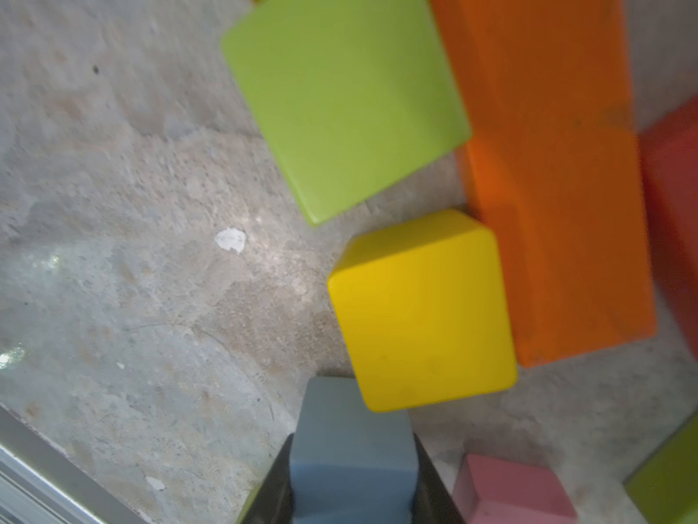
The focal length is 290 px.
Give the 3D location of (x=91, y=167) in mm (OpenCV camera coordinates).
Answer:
(-78, -27, 91)

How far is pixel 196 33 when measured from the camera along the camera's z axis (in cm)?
7.6

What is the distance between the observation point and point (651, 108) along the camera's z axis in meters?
0.065

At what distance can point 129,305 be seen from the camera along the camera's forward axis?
102 millimetres

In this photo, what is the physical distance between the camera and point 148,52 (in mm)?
79

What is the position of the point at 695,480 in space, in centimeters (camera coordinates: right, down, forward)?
(9.1, 5.3, 7.4)

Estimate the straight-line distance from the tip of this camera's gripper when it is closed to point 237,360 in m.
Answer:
0.047

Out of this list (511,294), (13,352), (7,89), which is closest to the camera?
(511,294)

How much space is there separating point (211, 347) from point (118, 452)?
0.248 feet

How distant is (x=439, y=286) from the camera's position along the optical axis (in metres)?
0.053

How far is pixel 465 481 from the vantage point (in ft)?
0.302

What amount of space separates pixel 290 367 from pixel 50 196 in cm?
9.3

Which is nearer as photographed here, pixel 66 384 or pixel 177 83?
pixel 177 83

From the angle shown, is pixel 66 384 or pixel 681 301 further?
pixel 66 384

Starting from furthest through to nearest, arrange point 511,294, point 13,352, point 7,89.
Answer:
point 13,352 > point 7,89 > point 511,294

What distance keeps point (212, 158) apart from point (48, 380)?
11.7 cm

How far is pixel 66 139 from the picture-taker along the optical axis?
90mm

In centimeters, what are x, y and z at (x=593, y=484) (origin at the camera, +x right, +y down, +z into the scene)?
(8.0, 6.7, 9.2)

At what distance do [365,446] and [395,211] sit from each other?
56 millimetres

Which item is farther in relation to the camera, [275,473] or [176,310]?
[176,310]

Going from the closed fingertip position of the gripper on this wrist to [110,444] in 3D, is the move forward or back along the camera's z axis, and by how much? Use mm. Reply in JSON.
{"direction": "forward", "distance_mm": 31}

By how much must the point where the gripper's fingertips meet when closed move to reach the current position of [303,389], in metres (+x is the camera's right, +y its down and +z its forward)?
(-0.017, -0.013, 0.007)

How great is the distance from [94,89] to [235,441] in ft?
0.382

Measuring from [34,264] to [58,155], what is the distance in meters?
0.040

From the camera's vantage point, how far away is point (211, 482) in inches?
4.75

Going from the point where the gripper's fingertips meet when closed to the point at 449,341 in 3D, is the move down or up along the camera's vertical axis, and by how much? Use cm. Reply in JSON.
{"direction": "up", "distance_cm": 4.0}

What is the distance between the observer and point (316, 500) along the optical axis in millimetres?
69
